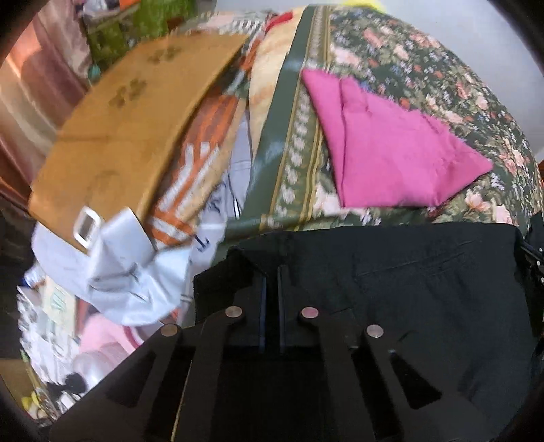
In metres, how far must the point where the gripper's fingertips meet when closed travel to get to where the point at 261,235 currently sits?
0.03

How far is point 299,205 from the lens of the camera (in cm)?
17.1

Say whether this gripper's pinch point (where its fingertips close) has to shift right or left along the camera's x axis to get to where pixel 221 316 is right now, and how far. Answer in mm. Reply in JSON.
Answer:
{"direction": "left", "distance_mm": 19}

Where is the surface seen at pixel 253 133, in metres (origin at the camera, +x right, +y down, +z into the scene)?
(-0.020, -0.091, 0.209)

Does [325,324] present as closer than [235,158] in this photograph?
Yes

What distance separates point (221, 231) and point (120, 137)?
20.8cm

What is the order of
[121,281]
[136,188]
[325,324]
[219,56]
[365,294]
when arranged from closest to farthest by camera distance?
[325,324]
[365,294]
[121,281]
[136,188]
[219,56]

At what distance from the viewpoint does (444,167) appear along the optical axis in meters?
0.20

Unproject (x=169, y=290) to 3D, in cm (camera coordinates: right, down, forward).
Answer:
(-11.6, 8.0, 20.5)

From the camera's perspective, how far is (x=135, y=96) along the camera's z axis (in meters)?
0.25

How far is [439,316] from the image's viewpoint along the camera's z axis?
94 millimetres

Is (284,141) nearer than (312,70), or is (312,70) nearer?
(284,141)

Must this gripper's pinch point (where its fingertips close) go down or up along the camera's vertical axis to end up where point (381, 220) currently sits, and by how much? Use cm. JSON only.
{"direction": "up", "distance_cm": 3.4}

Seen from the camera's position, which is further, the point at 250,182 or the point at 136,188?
the point at 136,188

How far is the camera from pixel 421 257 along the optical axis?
0.13m

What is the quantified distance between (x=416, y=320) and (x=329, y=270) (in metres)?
0.07

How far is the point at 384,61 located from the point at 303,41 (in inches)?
6.12

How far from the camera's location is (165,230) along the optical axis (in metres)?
0.23

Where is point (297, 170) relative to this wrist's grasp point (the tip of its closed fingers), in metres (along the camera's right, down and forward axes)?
(0.022, -0.078, 0.051)

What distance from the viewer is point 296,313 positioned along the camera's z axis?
0.07 m

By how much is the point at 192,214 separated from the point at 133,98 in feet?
0.78

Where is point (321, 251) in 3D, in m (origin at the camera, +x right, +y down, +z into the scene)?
(0.031, 0.021, 0.133)

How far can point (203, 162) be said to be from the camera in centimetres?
25.5

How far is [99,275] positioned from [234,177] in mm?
182

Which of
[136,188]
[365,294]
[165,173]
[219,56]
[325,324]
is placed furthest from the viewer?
[219,56]

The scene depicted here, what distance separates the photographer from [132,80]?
26.3cm

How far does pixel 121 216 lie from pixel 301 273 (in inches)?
6.97
